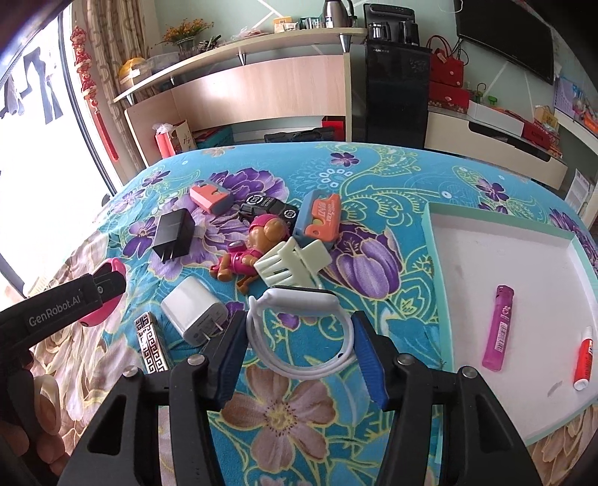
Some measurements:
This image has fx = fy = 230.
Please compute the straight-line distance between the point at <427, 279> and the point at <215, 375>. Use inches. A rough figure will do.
7 inches
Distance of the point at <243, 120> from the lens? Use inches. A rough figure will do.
51 inches
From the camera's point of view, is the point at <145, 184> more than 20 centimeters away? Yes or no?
yes
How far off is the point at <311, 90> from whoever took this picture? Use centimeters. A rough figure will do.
107 centimeters
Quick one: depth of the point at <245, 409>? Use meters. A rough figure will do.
0.13 meters
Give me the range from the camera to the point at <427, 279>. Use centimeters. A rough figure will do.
18 centimeters
